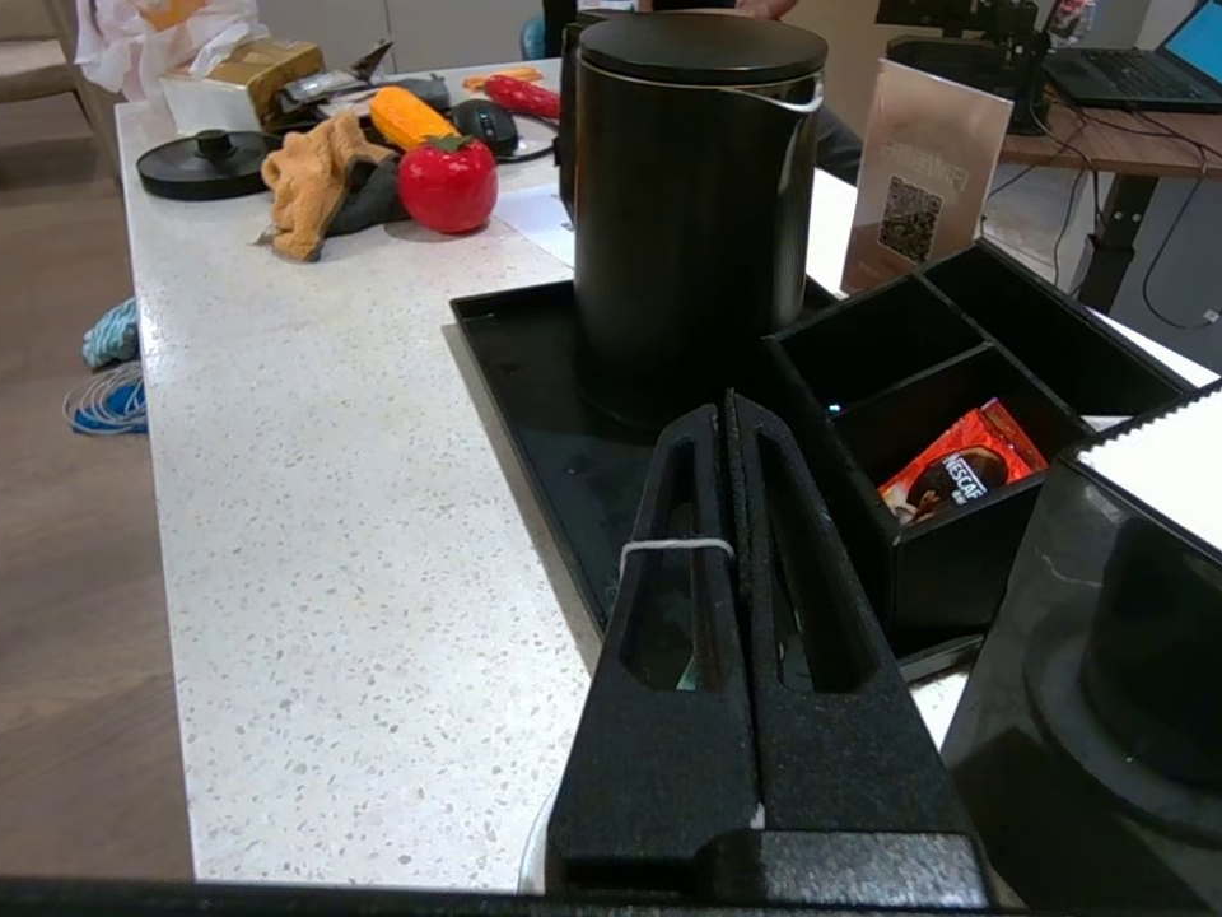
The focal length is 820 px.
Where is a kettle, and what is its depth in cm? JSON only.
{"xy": [689, 87], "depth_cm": 34.1}
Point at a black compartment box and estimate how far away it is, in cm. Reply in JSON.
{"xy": [966, 335], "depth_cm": 36.5}
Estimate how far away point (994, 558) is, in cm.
30.5
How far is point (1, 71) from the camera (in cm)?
246.1
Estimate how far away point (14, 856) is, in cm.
106.7
